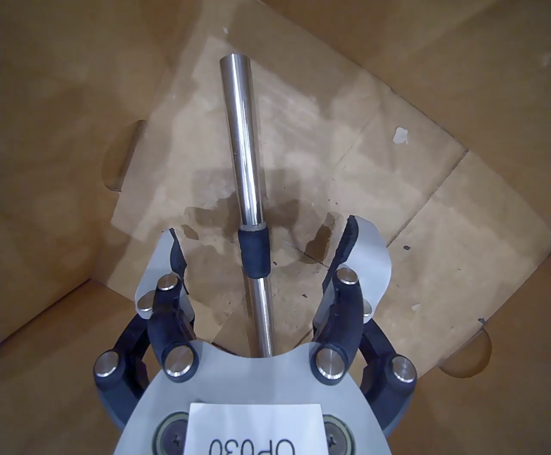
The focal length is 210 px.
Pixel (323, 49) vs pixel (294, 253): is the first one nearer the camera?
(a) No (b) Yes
b
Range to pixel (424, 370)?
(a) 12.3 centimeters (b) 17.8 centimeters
b
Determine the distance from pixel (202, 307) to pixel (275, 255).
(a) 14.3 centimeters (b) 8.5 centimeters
b
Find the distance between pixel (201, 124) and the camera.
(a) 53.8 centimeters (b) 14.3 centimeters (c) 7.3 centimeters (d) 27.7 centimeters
b
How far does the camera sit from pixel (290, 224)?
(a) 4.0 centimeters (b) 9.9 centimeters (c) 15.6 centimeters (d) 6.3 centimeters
c
